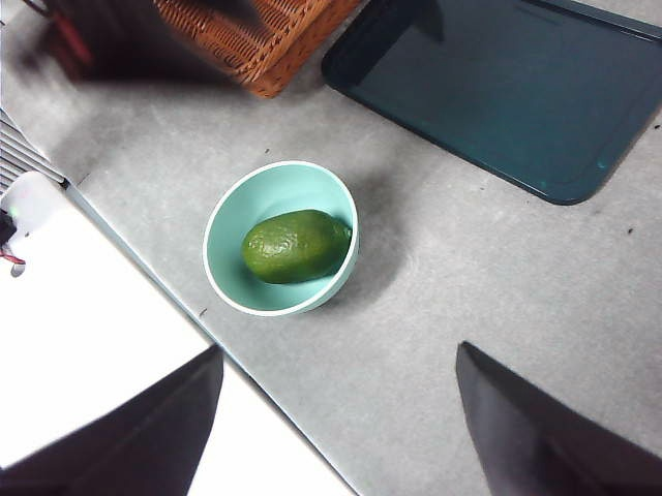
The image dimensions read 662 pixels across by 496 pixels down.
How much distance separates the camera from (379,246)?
372mm

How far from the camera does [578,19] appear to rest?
0.385 metres

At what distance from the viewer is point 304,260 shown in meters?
0.338

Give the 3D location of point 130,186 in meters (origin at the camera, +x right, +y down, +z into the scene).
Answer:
(-0.211, -0.061, 0.474)

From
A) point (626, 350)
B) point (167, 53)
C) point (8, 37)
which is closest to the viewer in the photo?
point (626, 350)

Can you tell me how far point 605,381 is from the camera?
294 millimetres

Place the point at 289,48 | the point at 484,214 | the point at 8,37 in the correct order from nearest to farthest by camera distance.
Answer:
the point at 484,214
the point at 289,48
the point at 8,37

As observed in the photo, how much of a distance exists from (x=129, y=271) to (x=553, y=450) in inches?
16.89

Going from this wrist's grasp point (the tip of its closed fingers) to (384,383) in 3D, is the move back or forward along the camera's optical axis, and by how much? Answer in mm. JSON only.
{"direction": "forward", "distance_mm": 211}

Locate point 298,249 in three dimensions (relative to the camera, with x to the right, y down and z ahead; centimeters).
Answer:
(-2.9, 0.2, 33.6)

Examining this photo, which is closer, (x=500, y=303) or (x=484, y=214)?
(x=500, y=303)

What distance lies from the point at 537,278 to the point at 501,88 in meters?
0.163

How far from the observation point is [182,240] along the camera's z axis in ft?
1.418

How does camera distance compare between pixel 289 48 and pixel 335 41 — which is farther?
pixel 335 41

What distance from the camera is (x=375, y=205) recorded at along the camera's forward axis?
1.267 ft

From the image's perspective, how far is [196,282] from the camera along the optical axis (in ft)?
1.352

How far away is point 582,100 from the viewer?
359mm

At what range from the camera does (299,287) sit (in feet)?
1.209

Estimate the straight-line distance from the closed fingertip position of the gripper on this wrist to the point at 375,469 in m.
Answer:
0.229

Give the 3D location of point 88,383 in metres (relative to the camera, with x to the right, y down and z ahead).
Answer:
(-0.218, 0.120, 0.407)

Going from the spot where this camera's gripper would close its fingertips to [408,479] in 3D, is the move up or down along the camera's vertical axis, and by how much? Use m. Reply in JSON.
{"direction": "down", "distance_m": 0.124}

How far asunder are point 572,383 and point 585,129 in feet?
0.609

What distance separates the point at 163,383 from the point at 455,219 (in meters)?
0.295

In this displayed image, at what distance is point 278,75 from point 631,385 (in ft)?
1.226

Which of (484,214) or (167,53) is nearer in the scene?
(484,214)

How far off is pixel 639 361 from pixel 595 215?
101 millimetres

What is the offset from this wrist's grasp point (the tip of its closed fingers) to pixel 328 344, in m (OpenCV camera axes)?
(-0.009, 0.046, 0.234)
